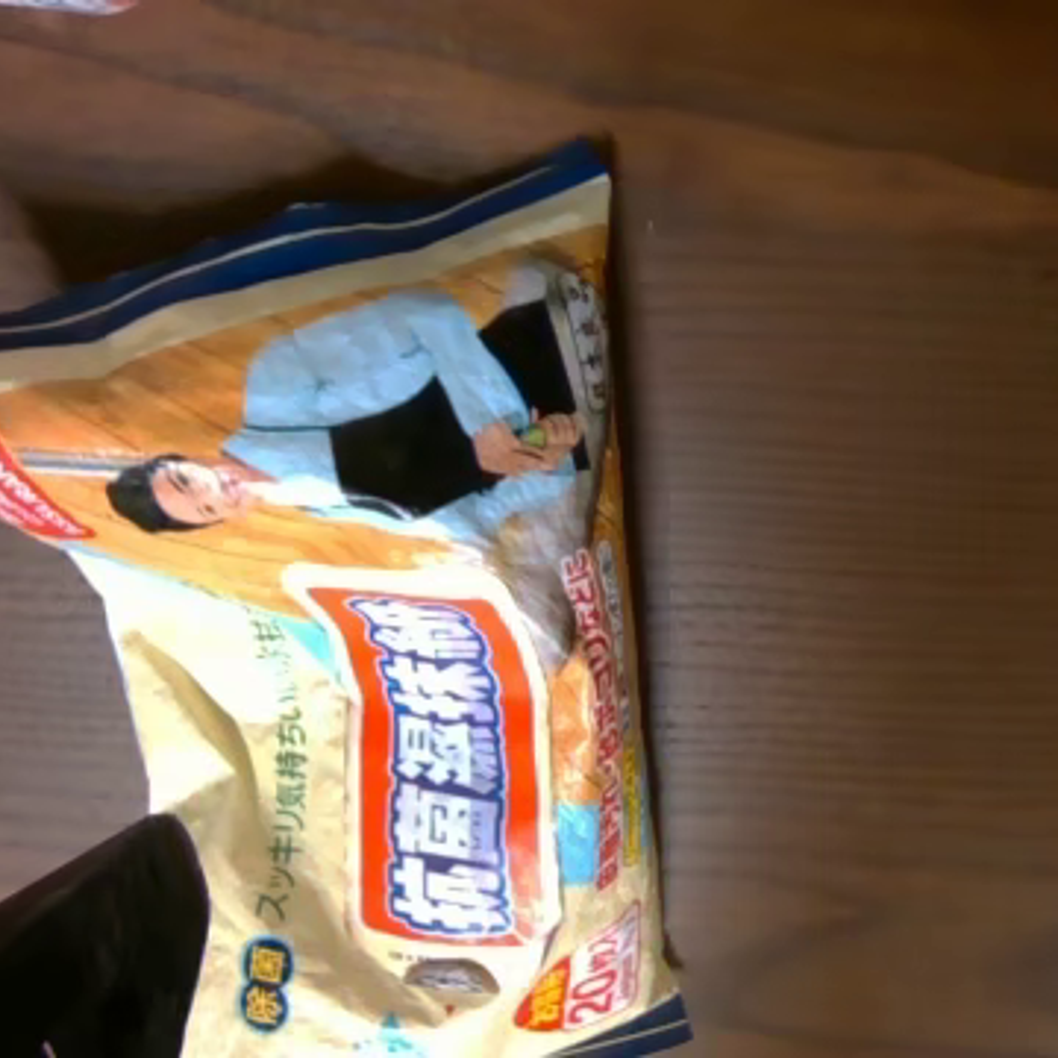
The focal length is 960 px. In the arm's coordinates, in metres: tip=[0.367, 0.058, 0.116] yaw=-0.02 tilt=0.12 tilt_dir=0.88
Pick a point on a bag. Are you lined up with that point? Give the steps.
Bag: pixel (289, 421)
Spot straight below the gripper: (625, 540)
Error right in the picture ≈ -0.056 m
Error up in the picture ≈ 0.029 m
Picture right, in the arm's axes = (cos(yaw), sin(yaw)) = (cos(-0.02), sin(-0.02)) = (1.000, -0.020)
Picture up, in the arm's axes = (-sin(yaw), cos(yaw)) = (0.020, 1.000)
Move = error right × picture right + error up × picture up = -0.056 × (1.000, -0.020) + 0.029 × (0.020, 1.000) = (-0.055, 0.030) m
Target = tip + move = (0.367, 0.058) + (-0.055, 0.030) = (0.312, 0.088) m
Distance to move = √((-0.055)² + 0.030²) = 0.063 m
Lined up (within 0.02 m)? 0.063 ≥ 0.02, so no
